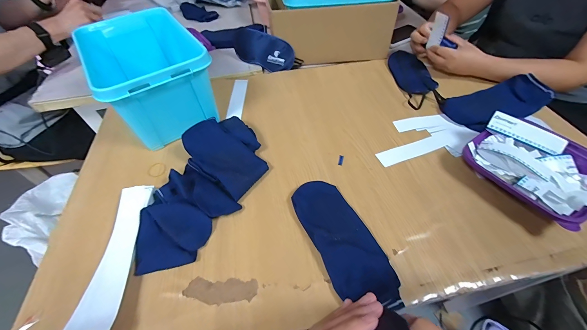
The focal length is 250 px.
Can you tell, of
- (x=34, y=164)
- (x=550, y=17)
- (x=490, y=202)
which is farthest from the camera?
(x=34, y=164)

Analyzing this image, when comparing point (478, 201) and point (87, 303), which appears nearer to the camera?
point (87, 303)

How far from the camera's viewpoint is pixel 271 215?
41.8 cm

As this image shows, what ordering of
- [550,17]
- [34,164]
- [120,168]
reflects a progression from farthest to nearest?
1. [34,164]
2. [550,17]
3. [120,168]

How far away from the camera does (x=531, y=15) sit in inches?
25.99

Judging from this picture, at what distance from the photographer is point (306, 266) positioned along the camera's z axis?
36.3 cm

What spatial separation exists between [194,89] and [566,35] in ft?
2.943

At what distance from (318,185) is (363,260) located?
0.475 feet

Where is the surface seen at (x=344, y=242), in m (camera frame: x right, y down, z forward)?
(0.074, 0.112, 0.362)

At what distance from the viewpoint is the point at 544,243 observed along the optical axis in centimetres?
37.4

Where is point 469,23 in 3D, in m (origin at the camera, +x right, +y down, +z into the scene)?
(0.824, -0.662, 1.176)

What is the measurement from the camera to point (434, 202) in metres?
0.422

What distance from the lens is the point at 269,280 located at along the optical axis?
35.1cm

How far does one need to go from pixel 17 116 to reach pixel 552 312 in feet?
5.698

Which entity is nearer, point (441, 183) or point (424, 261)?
point (424, 261)

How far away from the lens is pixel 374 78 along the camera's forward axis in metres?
0.661

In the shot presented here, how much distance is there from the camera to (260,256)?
0.373 m

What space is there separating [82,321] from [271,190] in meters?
0.298

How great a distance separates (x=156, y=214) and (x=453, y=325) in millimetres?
1098

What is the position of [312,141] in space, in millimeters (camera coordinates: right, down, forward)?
(39, -48, 521)

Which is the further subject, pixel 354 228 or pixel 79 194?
pixel 79 194

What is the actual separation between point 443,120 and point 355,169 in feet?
0.811

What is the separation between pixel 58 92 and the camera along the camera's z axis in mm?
674
